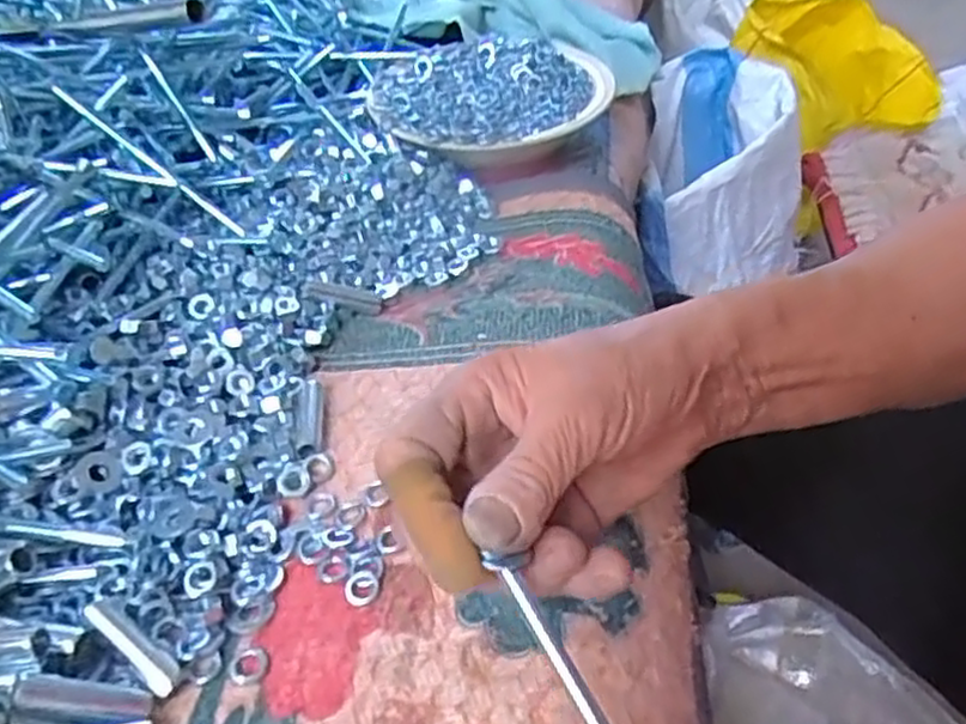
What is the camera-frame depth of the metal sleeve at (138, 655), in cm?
29.7
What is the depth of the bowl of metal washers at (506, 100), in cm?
61.1
